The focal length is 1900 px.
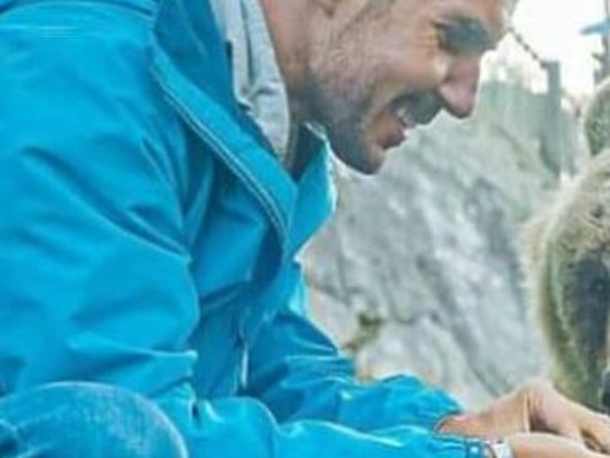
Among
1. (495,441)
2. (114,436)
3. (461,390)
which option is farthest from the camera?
(461,390)

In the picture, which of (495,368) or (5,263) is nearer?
(5,263)

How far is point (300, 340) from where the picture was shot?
3082mm

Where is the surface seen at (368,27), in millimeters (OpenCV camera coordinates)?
(90, -286, 2704)

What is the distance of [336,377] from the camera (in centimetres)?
303

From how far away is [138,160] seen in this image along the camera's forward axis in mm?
2255

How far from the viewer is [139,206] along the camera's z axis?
224 centimetres

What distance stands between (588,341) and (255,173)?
184cm

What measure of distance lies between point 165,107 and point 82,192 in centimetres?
20

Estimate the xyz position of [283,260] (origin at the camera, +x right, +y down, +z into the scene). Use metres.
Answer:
(-0.03, 0.04, 2.65)

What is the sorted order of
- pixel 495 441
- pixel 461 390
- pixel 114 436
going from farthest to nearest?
pixel 461 390 > pixel 495 441 > pixel 114 436

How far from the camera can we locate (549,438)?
2.43 meters

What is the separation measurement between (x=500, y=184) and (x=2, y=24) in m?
12.3

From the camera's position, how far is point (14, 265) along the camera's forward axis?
2.15m

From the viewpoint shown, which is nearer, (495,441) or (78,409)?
(78,409)

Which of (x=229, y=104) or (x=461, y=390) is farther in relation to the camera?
(x=461, y=390)

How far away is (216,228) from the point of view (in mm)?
2485

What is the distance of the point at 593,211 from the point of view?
4.08 metres

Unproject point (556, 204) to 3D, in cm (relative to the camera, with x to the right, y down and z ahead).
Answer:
(59, -6, 441)

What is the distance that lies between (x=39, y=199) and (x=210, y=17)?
0.42m

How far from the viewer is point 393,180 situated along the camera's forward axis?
1235cm

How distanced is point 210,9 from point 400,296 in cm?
918

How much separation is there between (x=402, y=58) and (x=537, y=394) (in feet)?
1.69
